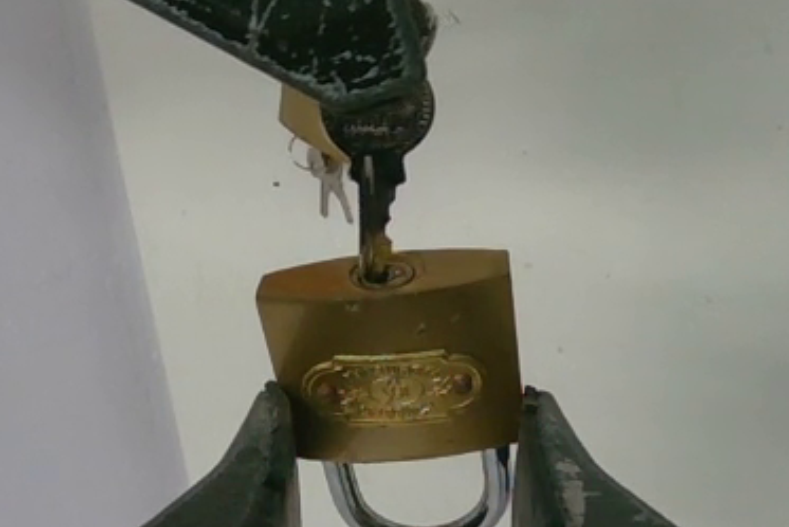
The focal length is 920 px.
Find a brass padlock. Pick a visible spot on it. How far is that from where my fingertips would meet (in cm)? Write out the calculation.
Where the fingertips would meet: at (416, 397), depth ≈ 14.9 cm
Brass padlock: at (392, 352), depth ≈ 13.0 cm
Forward = object depth − fingertip depth = 13.0 − 14.9 = -1.9 cm
Right of the fingertips ≈ -0.3 cm
Down from the fingertips ≈ -0.9 cm
Distance = √(forward² + right² + down²) = √((-1.9)² + (-0.3)² + (-0.9)²) = 2.1 cm
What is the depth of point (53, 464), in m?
0.736
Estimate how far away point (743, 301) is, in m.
0.362
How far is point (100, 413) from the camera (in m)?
0.760
